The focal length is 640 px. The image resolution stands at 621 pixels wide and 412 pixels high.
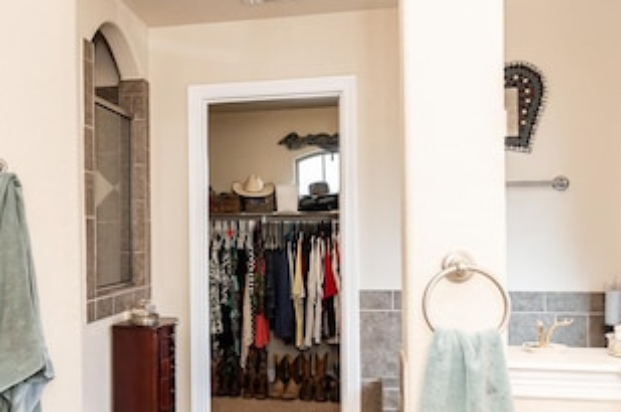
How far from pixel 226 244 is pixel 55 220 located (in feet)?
9.01

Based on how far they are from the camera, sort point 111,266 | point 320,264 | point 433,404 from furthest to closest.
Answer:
1. point 320,264
2. point 111,266
3. point 433,404

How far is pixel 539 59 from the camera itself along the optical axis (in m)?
3.37

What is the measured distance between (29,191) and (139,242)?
0.97 meters

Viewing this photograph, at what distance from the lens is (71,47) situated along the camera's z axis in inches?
97.0

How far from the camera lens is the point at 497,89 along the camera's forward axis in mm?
1503

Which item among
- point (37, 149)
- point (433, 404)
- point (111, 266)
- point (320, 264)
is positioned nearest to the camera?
point (433, 404)

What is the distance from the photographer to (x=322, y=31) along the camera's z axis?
342 cm

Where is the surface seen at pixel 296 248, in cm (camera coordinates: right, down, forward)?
(-13, 34, 508)

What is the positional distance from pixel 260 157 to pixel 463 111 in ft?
15.1

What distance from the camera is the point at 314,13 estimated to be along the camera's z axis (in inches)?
133

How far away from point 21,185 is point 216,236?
113 inches

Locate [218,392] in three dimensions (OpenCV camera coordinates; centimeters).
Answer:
(-79, 157, 526)

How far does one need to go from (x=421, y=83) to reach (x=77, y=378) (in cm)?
177

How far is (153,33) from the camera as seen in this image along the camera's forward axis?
3457 millimetres

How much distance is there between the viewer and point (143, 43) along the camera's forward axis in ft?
11.1

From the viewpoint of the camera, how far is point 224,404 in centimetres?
502

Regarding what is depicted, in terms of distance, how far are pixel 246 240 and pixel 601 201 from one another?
2671 mm

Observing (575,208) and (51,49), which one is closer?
(51,49)

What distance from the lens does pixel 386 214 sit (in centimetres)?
336

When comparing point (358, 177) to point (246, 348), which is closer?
point (358, 177)

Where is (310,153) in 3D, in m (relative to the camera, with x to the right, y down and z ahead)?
(-0.03, -0.48, 6.00)

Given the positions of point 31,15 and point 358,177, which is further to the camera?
point 358,177
